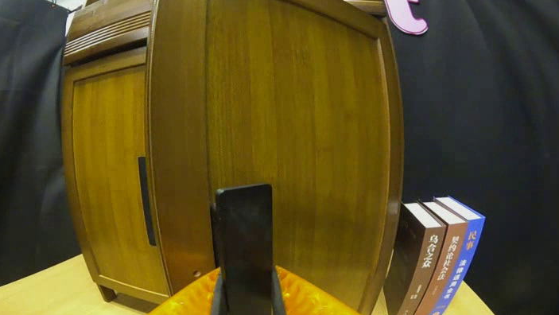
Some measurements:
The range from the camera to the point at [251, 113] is 170 mm.
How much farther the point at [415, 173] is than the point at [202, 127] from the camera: 636 mm.
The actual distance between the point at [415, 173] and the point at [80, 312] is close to 1088 mm.
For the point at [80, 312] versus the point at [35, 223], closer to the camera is the point at [80, 312].
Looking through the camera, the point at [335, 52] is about 221 mm away.
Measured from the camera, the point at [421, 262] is 359 mm away.
